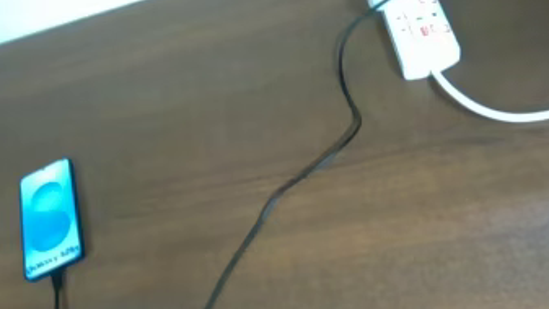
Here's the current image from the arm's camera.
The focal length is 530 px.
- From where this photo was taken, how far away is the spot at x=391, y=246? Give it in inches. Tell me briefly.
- The spot at x=391, y=246 appears at a camera distance of 20.2 inches.
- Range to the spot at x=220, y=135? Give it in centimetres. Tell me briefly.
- The depth of the spot at x=220, y=135 is 65.1 centimetres.
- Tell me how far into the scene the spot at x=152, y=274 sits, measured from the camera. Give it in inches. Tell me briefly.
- The spot at x=152, y=274 appears at a camera distance of 22.0 inches.
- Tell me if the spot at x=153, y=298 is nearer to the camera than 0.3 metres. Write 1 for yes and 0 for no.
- 0
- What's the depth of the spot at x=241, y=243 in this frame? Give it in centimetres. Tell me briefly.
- From where the picture was taken, the spot at x=241, y=243 is about 55.4 centimetres away.
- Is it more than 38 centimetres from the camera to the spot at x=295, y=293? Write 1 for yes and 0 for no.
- 1
